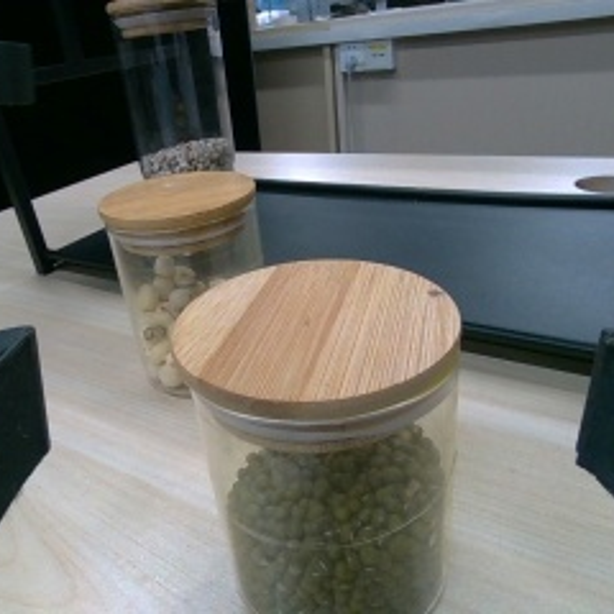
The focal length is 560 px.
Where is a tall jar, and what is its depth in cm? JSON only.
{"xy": [180, 221], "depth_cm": 23.5}
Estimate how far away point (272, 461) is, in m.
0.14
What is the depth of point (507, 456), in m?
0.21
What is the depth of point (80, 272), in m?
0.43
